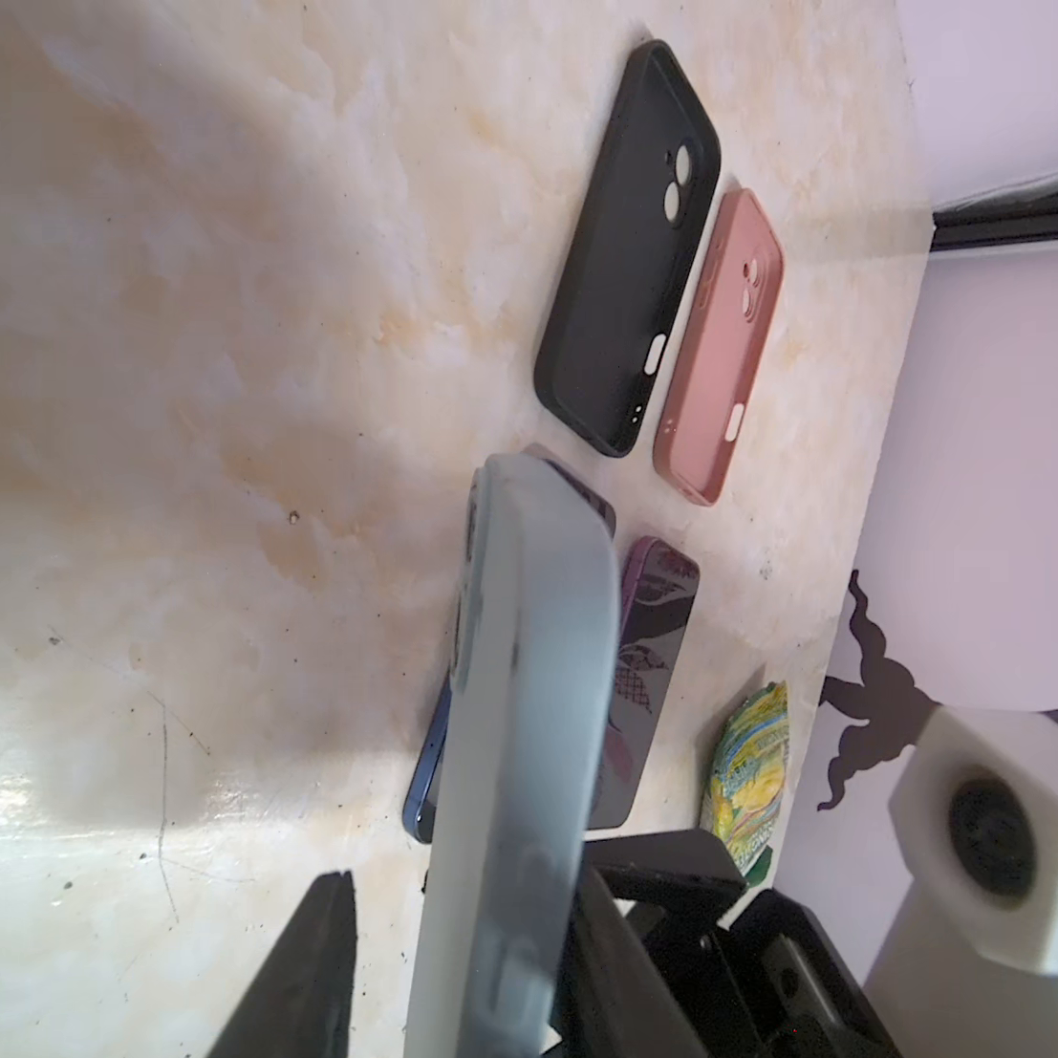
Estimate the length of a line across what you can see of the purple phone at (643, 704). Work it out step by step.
Actual size ≈ 14.5 cm
Edges: (629, 813), (665, 542)
Size in pixels = sqrt((665 - 629)^2 + (813 - 542)^2) = 273 px
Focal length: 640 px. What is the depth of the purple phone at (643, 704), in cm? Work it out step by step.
Distance = focal length * actual size / size in pixels = 640 * 14.5 / 273 = 34.0 cm
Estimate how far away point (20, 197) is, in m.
0.128
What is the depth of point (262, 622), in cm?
18.4
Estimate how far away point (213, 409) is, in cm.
16.4
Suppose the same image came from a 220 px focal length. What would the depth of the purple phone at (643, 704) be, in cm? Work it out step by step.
Distance = focal length * actual size / size in pixels = 220 * 14.5 / 273 = 11.7 cm
